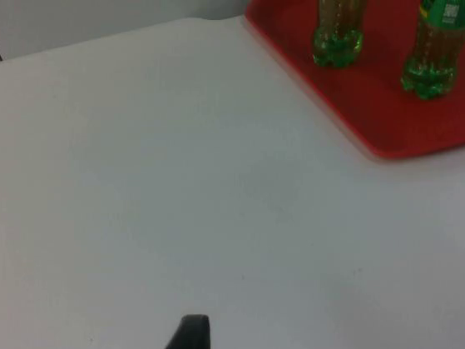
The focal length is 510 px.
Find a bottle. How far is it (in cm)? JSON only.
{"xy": [338, 37], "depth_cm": 61.7}
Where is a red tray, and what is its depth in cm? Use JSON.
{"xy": [398, 125], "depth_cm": 56.8}
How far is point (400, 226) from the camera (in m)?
0.484
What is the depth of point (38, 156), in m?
0.578
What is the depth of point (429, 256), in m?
0.461
